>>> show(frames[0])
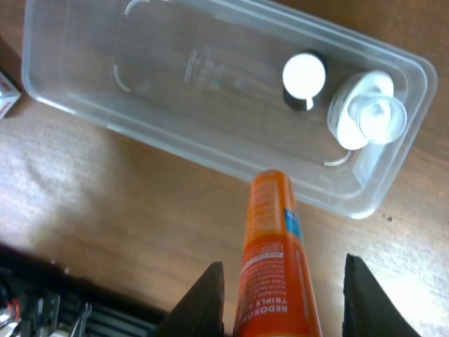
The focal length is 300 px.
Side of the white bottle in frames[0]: right.
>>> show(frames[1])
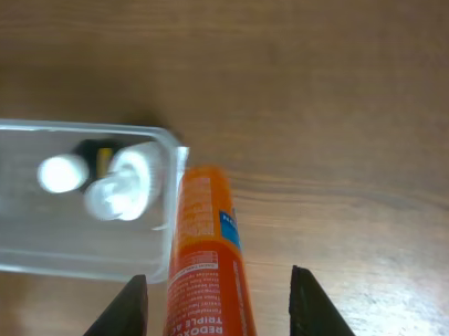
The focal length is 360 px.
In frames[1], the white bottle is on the left.
